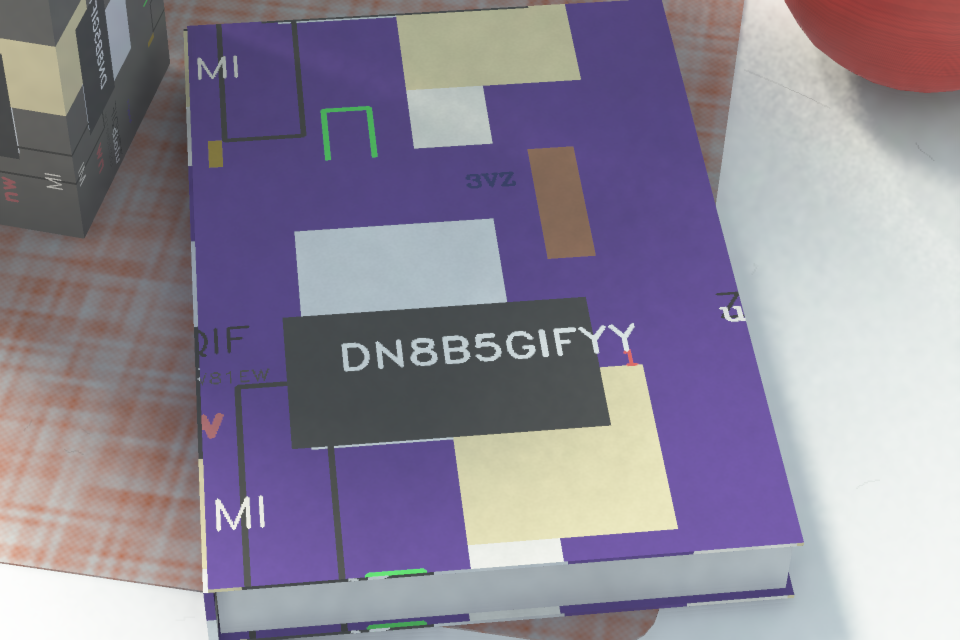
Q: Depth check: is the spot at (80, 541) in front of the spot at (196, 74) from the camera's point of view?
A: Yep.
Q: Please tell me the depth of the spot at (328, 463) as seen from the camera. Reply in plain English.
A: Seen from the camera, the spot at (328, 463) lies at a depth of 0.484 m.
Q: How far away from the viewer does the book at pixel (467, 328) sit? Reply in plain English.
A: The camera sees the book at pixel (467, 328) at a depth of 0.512 m.
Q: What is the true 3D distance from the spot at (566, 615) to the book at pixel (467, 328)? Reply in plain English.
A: Going straight from the spot at (566, 615) to the book at pixel (467, 328) covers 0.070 m.
